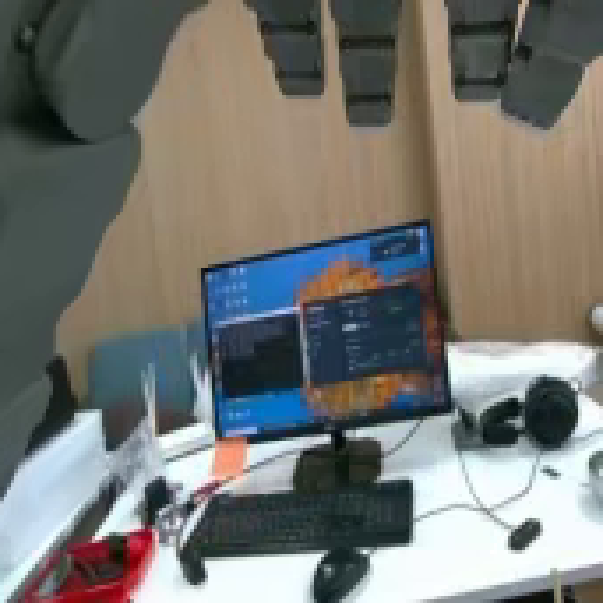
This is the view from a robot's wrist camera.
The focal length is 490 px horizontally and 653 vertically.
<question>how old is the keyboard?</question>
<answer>Can't tell the keyboard's age from a photo.</answer>
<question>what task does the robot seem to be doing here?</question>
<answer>Unclear, no object is being grasped</answer>
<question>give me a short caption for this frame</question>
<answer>Robot gripper above a cluttered computer desk</answer>
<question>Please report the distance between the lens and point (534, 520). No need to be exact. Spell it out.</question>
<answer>thirty-two inches</answer>
